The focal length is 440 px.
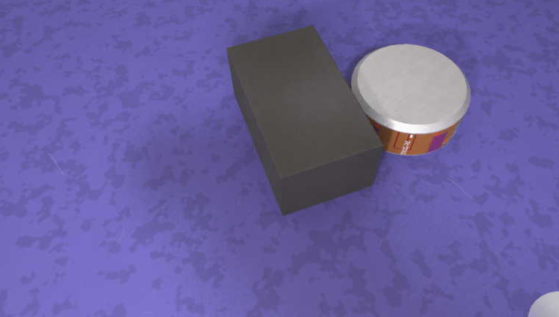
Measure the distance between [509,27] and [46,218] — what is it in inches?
16.01

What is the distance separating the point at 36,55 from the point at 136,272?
0.754 ft

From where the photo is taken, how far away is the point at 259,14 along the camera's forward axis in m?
0.412

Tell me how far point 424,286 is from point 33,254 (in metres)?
0.250

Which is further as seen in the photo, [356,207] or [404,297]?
[356,207]

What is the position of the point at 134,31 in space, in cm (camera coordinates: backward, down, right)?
(-40.4, -11.4, -13.1)

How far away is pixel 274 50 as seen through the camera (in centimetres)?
31.3

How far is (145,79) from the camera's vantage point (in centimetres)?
37.1

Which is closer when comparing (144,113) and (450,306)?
(450,306)

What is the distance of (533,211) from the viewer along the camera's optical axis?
29.6 cm

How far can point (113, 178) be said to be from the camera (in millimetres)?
320

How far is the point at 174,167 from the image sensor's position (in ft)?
1.061

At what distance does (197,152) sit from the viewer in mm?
330

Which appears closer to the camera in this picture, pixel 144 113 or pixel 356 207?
pixel 356 207

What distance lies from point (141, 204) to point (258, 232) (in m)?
0.084

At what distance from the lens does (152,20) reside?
1.350 feet

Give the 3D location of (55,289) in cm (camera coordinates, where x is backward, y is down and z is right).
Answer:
(-27.7, 8.1, -13.9)
